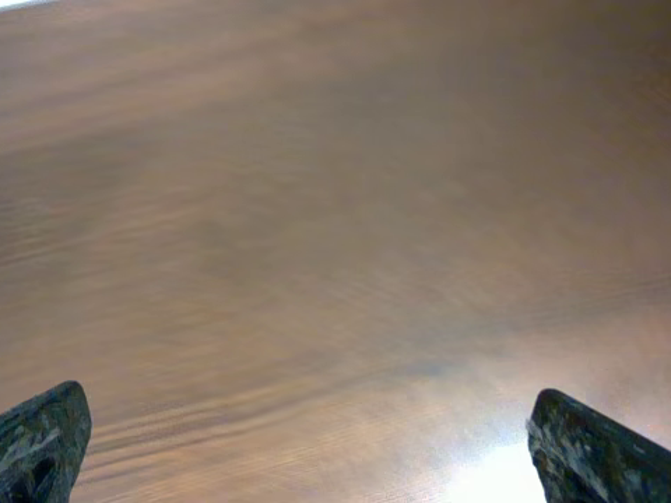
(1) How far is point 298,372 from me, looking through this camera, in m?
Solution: Depth: 0.35 m.
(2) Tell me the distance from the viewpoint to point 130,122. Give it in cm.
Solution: Around 38 cm.
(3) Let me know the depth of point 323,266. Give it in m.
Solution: The depth is 0.37 m.
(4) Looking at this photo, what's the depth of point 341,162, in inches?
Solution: Looks like 15 in.
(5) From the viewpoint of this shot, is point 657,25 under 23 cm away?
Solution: no
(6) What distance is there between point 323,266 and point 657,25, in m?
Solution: About 0.40 m, straight-line.
